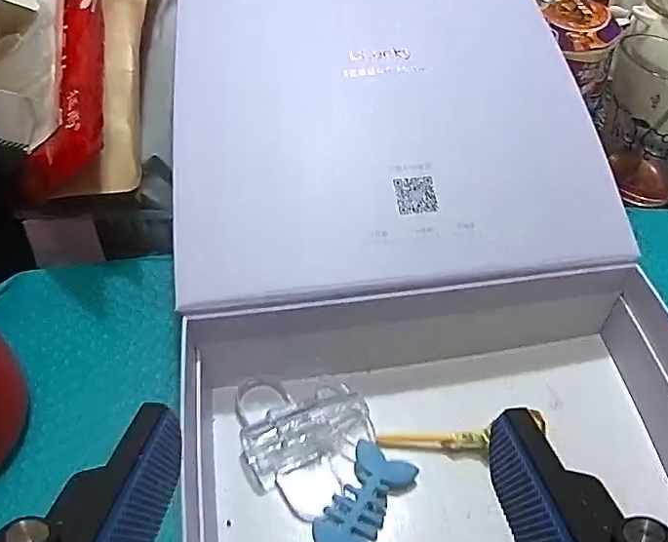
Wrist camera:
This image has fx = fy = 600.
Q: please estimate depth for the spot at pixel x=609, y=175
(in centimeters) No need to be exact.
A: 29 centimeters.
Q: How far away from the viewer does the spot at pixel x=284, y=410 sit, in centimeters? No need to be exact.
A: 28 centimeters.
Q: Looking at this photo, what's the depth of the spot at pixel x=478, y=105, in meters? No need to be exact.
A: 0.30 meters.
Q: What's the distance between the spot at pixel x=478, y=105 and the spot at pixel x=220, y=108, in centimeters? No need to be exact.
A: 13 centimeters.
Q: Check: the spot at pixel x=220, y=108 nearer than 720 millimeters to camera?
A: Yes.
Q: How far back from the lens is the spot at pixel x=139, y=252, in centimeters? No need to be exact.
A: 34 centimeters.
